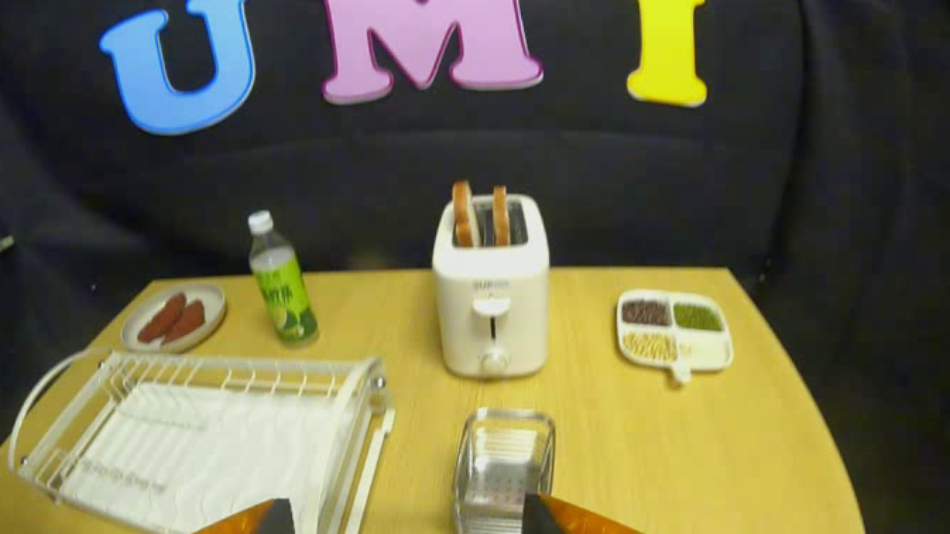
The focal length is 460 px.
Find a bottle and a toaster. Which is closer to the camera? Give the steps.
Bottle: pixel (268, 256), depth ≈ 53.2 cm
Toaster: pixel (489, 277), depth ≈ 43.3 cm
Compare the depths: 43.3 < 53.2
Closer: toaster
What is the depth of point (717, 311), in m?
0.52
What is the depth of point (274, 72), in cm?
60.7
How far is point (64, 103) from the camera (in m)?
0.62
